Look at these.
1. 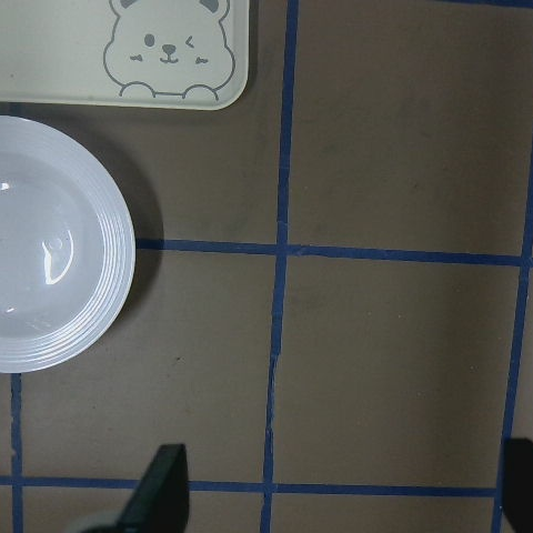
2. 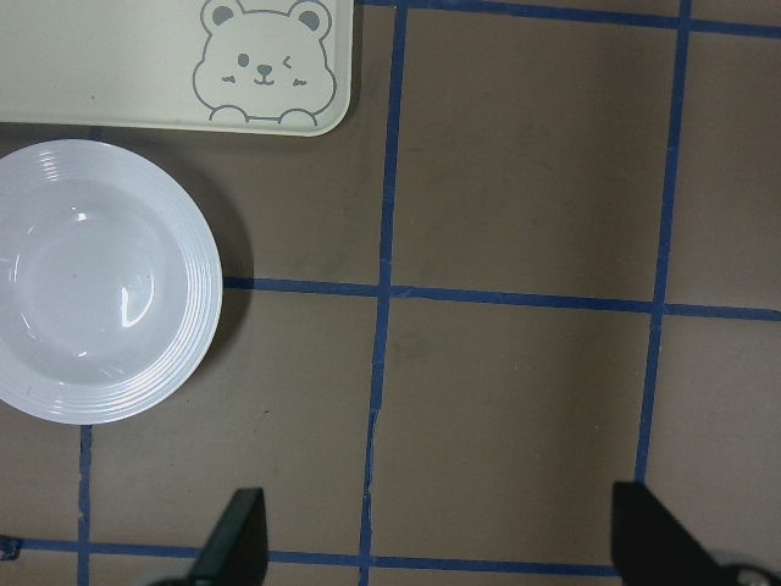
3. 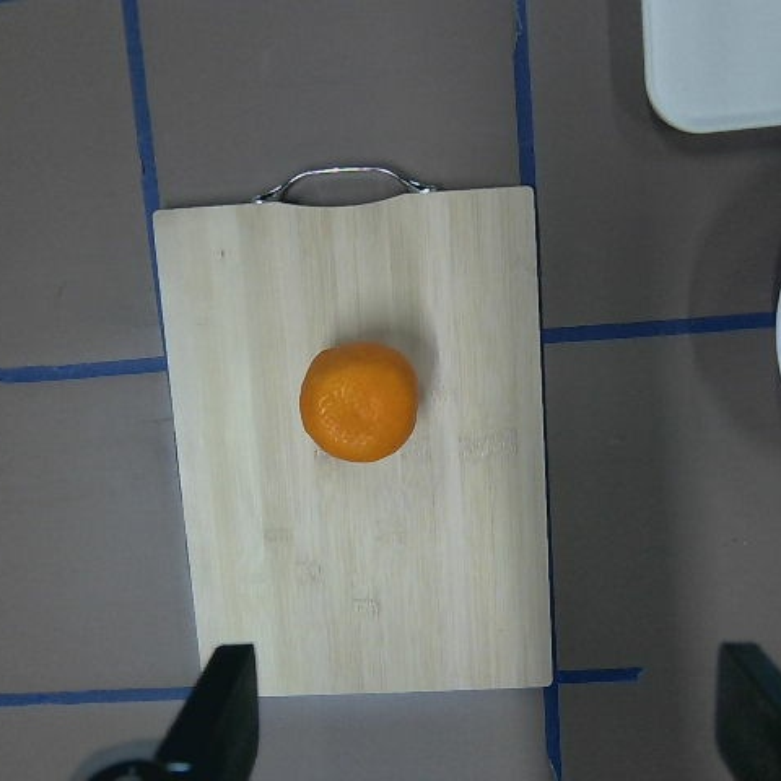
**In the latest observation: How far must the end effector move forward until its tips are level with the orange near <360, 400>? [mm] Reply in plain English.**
Approx. 267 millimetres.

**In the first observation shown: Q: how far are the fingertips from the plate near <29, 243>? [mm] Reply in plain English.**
That's about 417 millimetres.

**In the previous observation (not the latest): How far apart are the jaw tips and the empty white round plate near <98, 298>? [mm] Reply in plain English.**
Around 409 millimetres to the empty white round plate near <98, 298>.

